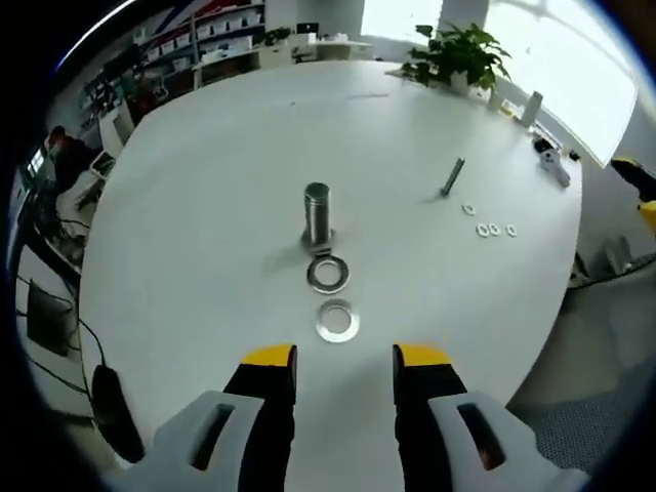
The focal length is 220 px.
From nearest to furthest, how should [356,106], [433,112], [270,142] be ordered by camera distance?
[270,142], [356,106], [433,112]

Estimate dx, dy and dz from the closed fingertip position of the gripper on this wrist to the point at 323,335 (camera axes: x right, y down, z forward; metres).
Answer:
(-0.012, 0.016, 0.036)

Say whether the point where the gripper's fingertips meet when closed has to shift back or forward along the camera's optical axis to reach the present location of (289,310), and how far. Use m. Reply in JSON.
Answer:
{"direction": "forward", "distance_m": 0.044}

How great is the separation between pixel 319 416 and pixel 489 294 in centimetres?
19.6

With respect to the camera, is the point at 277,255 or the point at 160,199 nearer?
the point at 277,255

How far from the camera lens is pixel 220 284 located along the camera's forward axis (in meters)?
0.174

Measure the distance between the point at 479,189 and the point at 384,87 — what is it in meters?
0.462

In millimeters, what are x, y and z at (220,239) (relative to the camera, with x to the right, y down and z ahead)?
(-124, -11, 198)

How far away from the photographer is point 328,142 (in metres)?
0.297

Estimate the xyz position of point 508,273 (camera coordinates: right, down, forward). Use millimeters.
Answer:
(197, 27, 201)

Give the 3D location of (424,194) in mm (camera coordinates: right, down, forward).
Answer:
(104, -70, 253)

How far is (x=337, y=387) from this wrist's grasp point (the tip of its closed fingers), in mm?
54

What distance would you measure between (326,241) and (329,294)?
4.5 cm

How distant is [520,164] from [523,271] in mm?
351

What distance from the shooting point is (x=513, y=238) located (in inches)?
9.08

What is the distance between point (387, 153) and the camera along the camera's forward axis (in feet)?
0.966

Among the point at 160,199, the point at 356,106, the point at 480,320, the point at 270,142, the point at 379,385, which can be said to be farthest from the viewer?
the point at 356,106

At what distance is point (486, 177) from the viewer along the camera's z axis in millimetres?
297

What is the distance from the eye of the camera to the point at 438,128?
0.373m

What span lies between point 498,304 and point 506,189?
0.235 m

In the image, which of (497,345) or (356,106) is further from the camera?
(356,106)

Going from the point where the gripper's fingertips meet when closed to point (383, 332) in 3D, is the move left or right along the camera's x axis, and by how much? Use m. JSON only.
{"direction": "right", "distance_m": 0.036}

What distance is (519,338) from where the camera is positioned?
16.0 cm

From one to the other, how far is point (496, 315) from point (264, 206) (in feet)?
0.893

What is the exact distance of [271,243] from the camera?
200mm

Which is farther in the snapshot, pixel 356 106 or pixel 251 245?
pixel 356 106

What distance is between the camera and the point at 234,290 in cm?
17.2
